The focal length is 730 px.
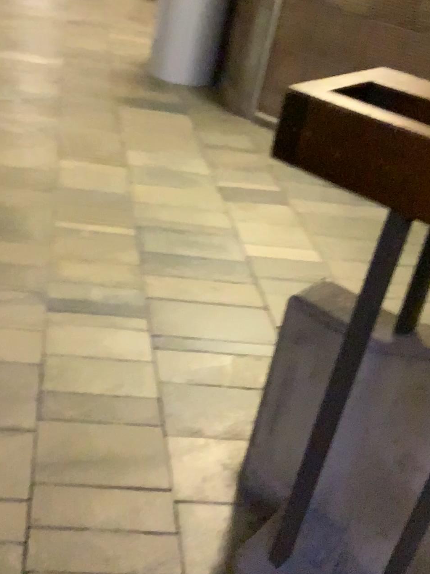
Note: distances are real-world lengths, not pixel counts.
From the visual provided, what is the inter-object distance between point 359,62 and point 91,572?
9.86 feet

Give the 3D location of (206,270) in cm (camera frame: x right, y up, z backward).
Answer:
(-3, 6, -252)

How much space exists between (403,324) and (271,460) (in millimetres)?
425

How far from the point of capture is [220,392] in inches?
76.7

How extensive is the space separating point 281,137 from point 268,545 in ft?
2.62

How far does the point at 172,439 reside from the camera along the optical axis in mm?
1758

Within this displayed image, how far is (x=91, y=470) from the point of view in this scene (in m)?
1.61

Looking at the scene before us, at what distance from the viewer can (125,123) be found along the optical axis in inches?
147

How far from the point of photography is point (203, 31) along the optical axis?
4.43 meters

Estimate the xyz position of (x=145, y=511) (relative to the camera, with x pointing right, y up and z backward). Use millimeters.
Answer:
(-147, -472, -1548)

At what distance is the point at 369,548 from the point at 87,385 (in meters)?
0.79

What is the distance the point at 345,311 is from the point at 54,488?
0.72 m

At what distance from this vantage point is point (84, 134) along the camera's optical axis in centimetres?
347

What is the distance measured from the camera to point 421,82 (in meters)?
1.19

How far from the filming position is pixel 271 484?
1569 mm

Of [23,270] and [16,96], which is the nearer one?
[23,270]

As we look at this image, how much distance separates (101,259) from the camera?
2435mm

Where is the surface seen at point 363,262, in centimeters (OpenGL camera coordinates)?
(56, 9, -280)

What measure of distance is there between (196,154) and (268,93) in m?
0.74
